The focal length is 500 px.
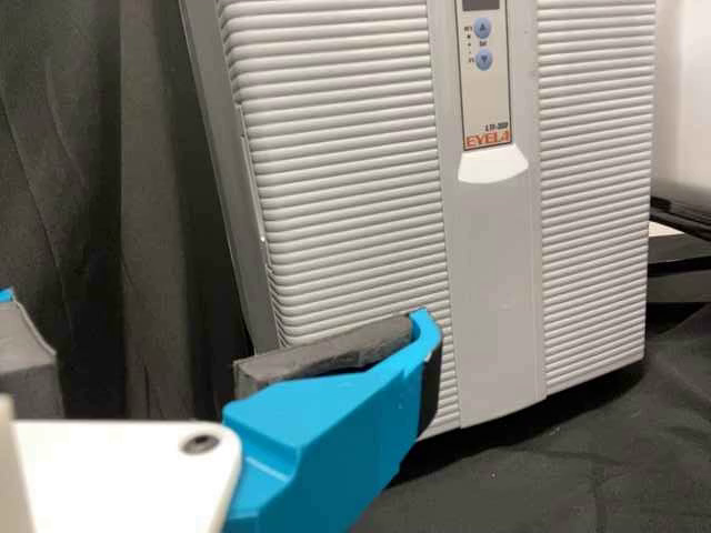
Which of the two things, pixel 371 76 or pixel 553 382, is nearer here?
pixel 371 76

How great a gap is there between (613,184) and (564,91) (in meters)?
0.075

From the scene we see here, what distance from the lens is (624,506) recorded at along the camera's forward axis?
0.300 meters

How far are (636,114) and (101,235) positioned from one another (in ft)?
1.437

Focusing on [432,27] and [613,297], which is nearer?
[432,27]

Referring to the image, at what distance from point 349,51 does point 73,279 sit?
13.16 inches

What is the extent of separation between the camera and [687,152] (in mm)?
367

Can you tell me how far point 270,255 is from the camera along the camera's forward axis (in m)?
0.297

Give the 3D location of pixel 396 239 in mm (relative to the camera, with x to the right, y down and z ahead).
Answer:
(27, -14, 304)

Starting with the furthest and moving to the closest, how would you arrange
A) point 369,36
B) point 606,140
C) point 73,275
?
point 73,275, point 606,140, point 369,36

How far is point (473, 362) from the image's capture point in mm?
332

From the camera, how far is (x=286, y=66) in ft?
0.884

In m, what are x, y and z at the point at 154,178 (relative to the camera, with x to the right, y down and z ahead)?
(-0.179, -0.077, 0.457)

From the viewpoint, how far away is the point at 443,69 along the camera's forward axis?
29.3 cm

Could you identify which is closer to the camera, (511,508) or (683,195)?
(511,508)

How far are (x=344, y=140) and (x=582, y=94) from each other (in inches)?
6.39

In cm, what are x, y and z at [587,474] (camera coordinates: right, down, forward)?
(15.0, 13.5, 32.0)

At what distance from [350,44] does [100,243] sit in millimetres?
305

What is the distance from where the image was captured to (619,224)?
35.1 cm

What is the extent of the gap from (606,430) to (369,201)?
0.757ft

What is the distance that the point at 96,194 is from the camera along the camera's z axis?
1.457 ft

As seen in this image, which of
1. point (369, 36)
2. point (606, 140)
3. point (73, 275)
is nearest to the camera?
point (369, 36)

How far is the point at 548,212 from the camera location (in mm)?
332
